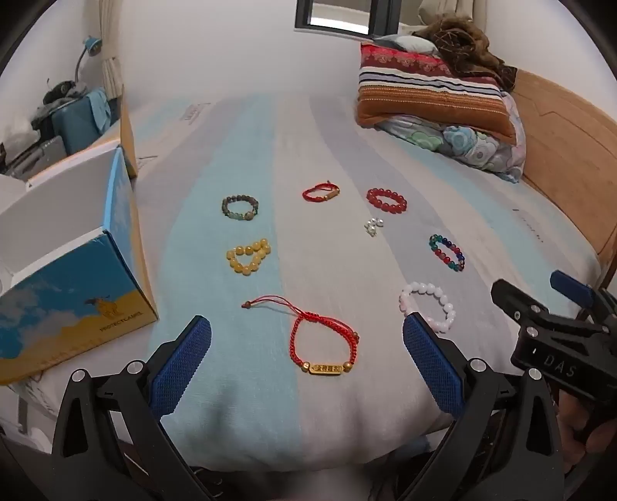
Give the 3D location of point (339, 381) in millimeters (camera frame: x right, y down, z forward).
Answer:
(28, 111, 183)

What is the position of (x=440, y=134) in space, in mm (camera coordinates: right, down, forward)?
(525, -468, 737)

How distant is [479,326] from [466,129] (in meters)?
0.777

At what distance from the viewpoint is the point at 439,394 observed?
2.57 inches

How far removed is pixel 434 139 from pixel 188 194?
2.884ft

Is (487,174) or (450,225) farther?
(487,174)

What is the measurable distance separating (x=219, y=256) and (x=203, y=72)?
1190 millimetres

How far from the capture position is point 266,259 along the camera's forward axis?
0.901 ft

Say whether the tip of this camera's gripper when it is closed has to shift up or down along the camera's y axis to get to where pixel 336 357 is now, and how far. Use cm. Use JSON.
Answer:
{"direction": "down", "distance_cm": 5.9}

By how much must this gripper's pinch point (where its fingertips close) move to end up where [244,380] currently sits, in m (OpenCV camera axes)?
(-0.053, 0.073, 0.045)

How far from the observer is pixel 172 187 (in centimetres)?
38.0

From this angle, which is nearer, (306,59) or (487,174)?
(487,174)

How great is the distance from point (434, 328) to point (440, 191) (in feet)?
1.252

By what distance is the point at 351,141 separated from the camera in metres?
0.677

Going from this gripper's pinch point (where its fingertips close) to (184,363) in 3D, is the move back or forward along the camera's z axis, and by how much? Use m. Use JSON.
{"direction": "back", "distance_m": 0.053}

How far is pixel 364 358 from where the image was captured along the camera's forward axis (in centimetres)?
19.9

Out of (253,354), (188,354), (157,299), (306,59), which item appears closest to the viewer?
(188,354)

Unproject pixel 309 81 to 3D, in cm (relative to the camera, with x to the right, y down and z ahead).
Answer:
(1.0, -89.8, 100.6)

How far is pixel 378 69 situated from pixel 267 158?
0.692 meters

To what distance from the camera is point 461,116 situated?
0.626 m

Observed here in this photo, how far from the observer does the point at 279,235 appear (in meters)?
0.304

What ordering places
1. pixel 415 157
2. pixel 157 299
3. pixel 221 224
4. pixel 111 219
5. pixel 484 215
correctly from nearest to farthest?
pixel 111 219, pixel 157 299, pixel 221 224, pixel 484 215, pixel 415 157

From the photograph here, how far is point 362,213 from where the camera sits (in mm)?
362

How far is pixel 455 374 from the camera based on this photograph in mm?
60

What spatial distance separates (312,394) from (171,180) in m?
0.445

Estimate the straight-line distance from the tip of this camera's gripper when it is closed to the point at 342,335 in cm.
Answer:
10.1

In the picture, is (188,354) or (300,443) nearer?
(188,354)
